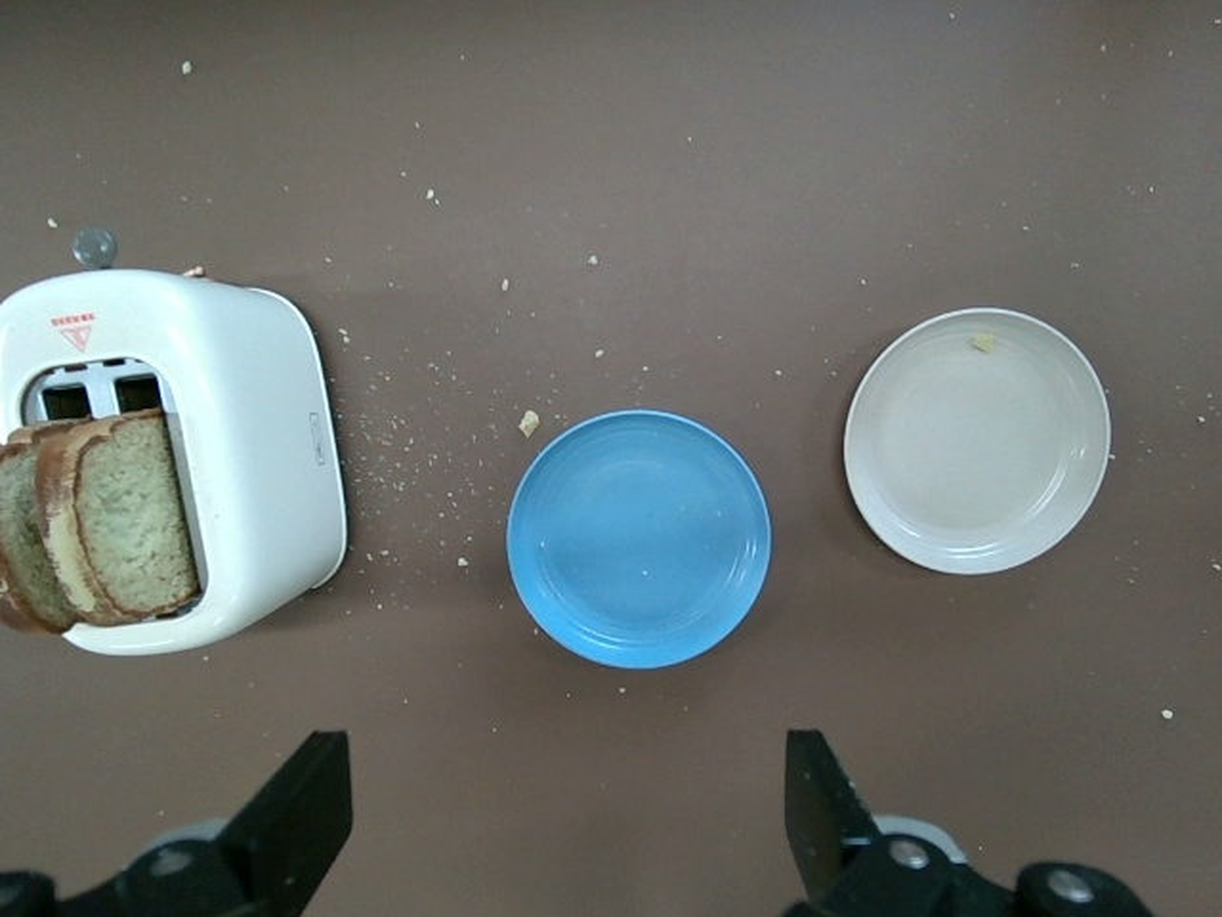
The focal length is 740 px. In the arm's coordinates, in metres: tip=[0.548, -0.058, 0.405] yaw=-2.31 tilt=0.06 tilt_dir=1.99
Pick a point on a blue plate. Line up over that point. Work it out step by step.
Blue plate: pixel (638, 514)
Going straight down, the gripper lands at: (617, 472)
Offset right in the picture ≈ 0.015 m
Offset up in the picture ≈ -0.033 m
Picture right, in the arm's axes = (cos(yaw), sin(yaw)) = (cos(-2.31), sin(-2.31)) = (-0.674, -0.739)
Picture up, in the arm's axes = (-sin(yaw), cos(yaw)) = (0.739, -0.674)
Move = offset right · picture right + offset up · picture up = 0.015 · (-0.674, -0.739) + (-0.033) · (0.739, -0.674) = (-0.034, 0.011) m
Goal = tip + move = (0.548, -0.058) + (-0.034, 0.011) = (0.514, -0.047) m
Distance to move = √((-0.034)² + 0.011²) = 0.036 m
Lined up to begin with (within 0.02 m)? 0.036 ≥ 0.02, so no
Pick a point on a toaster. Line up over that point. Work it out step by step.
Toaster: pixel (96, 342)
Going straight down, the gripper lands at: (617, 472)
Offset right in the picture ≈ -0.282 m
Offset up in the picture ≈ 0.100 m
Picture right, in the arm's axes = (cos(yaw), sin(yaw)) = (cos(-2.31), sin(-2.31)) = (-0.674, -0.739)
Picture up, in the arm's axes = (-sin(yaw), cos(yaw)) = (0.739, -0.674)
Move = offset right · picture right + offset up · picture up = -0.282 · (-0.674, -0.739) + 0.100 · (0.739, -0.674) = (0.264, 0.141) m
Goal = tip + move = (0.548, -0.058) + (0.264, 0.141) = (0.812, 0.083) m
Distance to move = √(0.264² + 0.141²) = 0.299 m
Lined up to begin with (within 0.02 m)? 0.299 ≥ 0.02, so no
